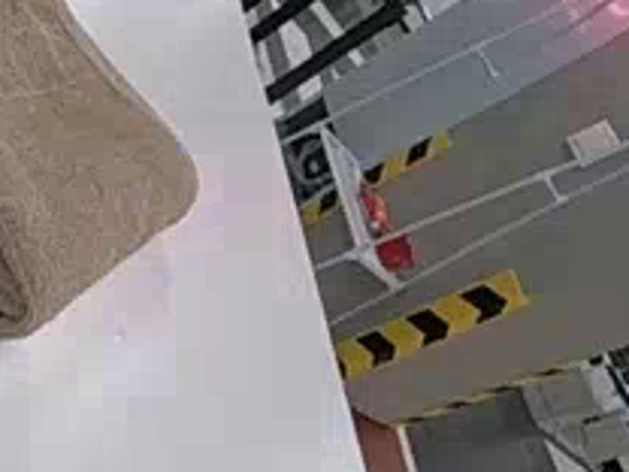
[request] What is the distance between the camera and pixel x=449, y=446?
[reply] ~3.67 meters
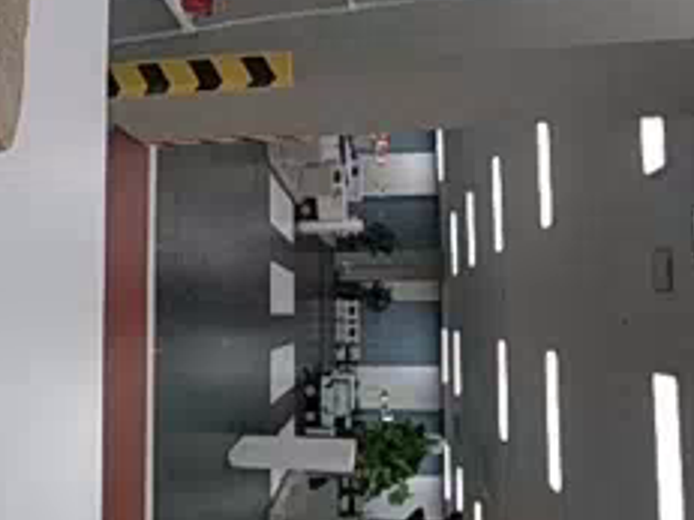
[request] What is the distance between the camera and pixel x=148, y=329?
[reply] ~3.09 meters
